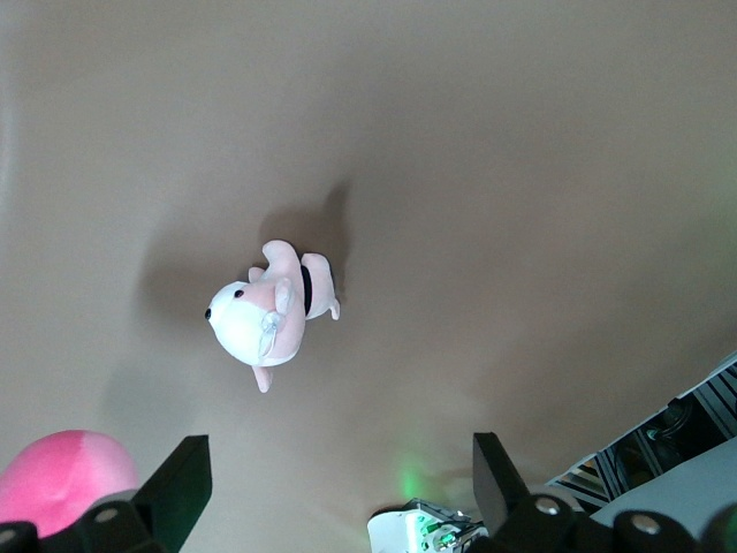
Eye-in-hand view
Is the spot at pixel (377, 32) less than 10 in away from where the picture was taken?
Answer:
No.
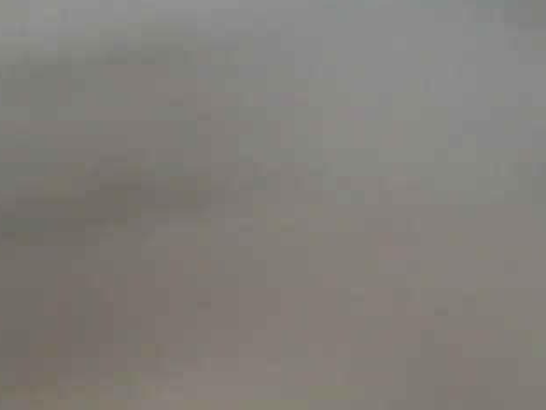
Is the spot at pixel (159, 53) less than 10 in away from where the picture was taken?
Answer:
No.
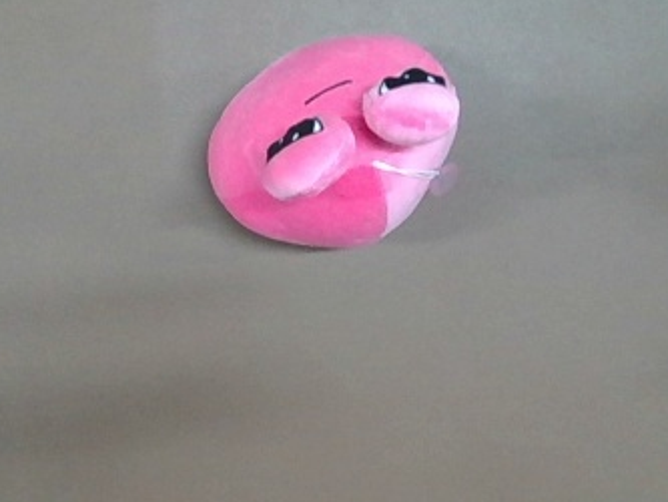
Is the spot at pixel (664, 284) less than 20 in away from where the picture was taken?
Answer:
No.
